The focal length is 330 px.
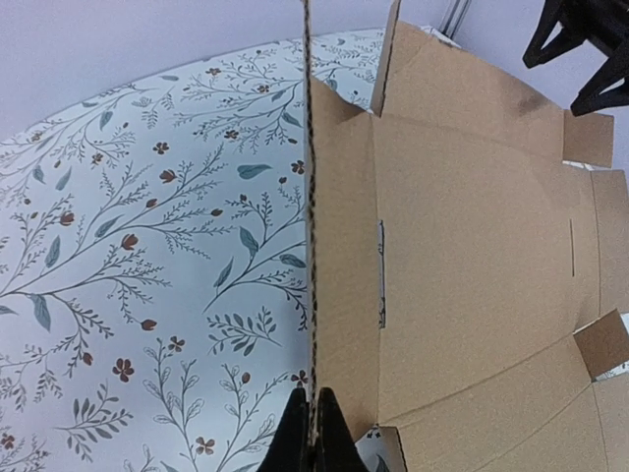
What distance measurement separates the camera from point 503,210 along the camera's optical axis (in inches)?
8.88

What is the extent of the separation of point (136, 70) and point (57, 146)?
0.454ft

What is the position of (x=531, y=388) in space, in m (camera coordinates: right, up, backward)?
(0.182, -0.131, -0.216)

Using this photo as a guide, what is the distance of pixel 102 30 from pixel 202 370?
36.6cm

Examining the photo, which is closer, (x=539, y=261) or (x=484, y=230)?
(x=484, y=230)

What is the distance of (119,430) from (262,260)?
17.3 centimetres

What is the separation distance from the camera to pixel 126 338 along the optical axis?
0.701ft

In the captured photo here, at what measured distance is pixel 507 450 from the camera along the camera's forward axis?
18.3 centimetres

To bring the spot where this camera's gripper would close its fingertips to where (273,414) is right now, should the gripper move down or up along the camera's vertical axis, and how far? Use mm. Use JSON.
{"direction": "down", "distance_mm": 73}

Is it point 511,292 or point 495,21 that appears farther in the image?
point 495,21

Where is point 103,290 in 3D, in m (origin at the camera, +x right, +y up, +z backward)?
(-0.165, -0.047, -0.228)

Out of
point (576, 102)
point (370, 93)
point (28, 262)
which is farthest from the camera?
point (370, 93)

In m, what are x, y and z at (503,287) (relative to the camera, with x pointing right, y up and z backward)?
(0.144, -0.043, -0.221)

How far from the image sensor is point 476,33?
1.928 ft

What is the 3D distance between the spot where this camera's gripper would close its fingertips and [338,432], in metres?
0.029

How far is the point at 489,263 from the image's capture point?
21.5 cm

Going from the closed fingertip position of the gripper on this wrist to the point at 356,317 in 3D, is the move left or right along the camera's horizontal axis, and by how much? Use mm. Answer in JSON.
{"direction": "right", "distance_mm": 20}

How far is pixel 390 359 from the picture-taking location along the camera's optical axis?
0.578 feet

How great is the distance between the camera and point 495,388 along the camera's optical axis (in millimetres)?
205

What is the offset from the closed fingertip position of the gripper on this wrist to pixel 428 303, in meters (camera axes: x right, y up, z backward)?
(0.069, 0.009, -0.097)

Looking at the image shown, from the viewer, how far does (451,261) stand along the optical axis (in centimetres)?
19.9

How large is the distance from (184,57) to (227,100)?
110mm

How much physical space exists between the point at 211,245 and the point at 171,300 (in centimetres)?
5.6

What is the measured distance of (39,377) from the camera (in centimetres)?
18.1

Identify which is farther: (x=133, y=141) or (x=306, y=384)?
(x=133, y=141)

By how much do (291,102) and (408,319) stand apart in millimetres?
288

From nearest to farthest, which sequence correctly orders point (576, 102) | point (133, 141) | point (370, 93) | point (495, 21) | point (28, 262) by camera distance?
point (576, 102) < point (28, 262) < point (133, 141) < point (370, 93) < point (495, 21)
